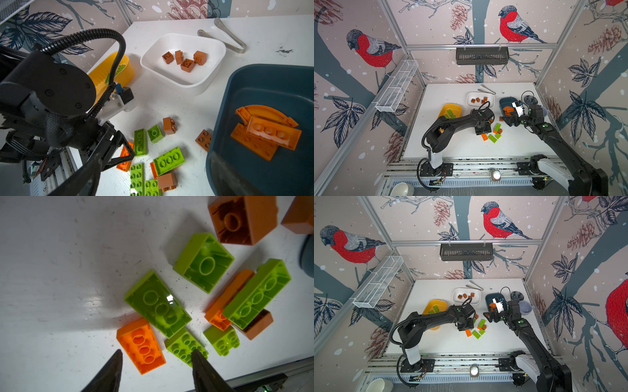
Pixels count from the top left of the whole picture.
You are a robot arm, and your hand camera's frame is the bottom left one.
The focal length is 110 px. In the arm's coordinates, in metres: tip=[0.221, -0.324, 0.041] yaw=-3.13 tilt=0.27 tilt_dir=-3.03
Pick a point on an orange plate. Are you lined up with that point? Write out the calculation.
Orange plate: at (141, 345)
Spot straight below the gripper: (149, 334)
Error right in the image ≈ -0.010 m
Error up in the image ≈ -0.009 m
Image right, in the arm's axes = (cos(yaw), sin(yaw)) = (cos(-3.13), sin(-3.13)) = (-1.000, -0.012)
Image up, in the arm's axes = (-sin(yaw), cos(yaw)) = (0.012, -1.000)
Move = error right × image right + error up × image up = -0.010 × (-1.000, -0.012) + (-0.009) × (0.012, -1.000) = (0.010, 0.009) m
New position = tip + move = (0.221, -0.324) + (0.010, 0.009) = (0.231, -0.315) m
Distance to move = √(0.010² + 0.009²) = 0.013 m
Lined up (within 0.02 m)? 0.013 < 0.02, so yes
